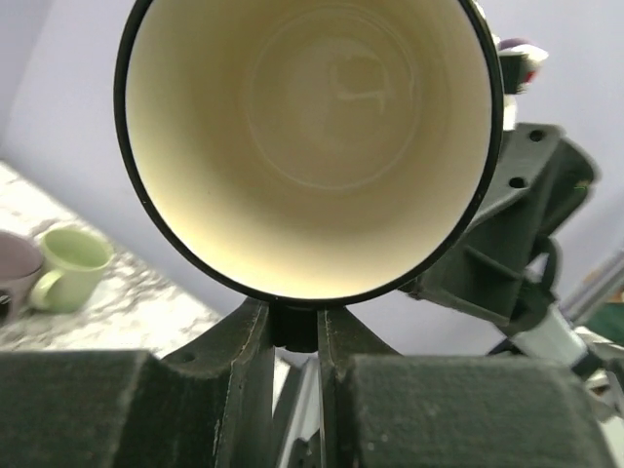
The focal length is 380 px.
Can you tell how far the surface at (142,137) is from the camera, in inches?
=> About 3.9 in.
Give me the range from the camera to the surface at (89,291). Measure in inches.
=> 20.6 in.
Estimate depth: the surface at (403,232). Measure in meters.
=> 0.112 m or so.
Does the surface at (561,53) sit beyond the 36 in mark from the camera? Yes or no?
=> No
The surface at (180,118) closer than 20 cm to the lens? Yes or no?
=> Yes
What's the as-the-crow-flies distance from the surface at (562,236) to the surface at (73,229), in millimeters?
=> Looks like 754 mm.
